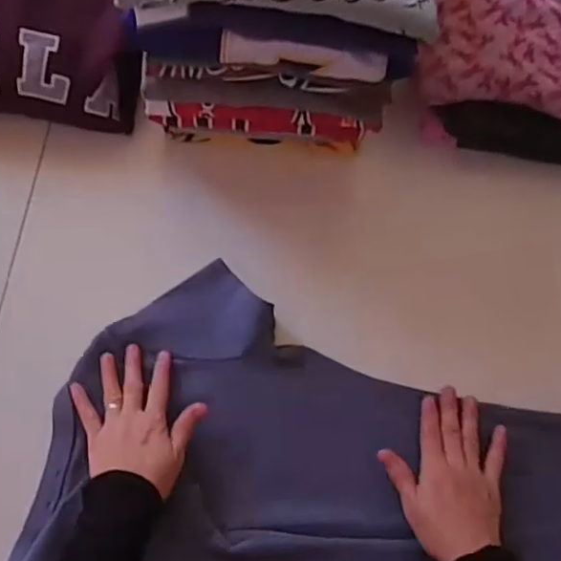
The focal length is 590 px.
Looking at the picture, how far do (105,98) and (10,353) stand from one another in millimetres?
271

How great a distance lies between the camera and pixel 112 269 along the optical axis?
0.65 m

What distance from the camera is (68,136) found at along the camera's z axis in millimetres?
631

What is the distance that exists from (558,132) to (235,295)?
13.97 inches

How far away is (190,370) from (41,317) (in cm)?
17.8

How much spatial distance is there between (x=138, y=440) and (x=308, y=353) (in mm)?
180

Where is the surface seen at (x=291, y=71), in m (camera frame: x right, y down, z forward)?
(0.006, -0.175, 0.515)

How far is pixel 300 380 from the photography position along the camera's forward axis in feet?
1.85

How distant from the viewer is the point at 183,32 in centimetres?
47.1

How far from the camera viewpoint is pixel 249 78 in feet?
1.73

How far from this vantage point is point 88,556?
1.335ft

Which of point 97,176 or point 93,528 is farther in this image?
point 97,176

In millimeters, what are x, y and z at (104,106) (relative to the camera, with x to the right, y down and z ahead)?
(-179, -172, 593)

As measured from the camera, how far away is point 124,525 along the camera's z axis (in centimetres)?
44.3

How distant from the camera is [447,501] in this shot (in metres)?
0.49

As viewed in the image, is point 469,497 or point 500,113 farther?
point 500,113

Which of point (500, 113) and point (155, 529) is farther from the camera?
point (500, 113)

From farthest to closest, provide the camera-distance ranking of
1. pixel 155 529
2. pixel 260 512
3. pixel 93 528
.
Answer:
pixel 260 512, pixel 155 529, pixel 93 528

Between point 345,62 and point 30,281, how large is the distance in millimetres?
369

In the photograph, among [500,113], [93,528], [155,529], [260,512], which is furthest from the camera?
[500,113]

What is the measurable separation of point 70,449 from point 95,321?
168 millimetres

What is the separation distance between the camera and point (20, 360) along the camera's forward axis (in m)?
0.58

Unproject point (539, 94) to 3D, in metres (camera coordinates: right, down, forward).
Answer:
(0.240, -0.173, 0.593)
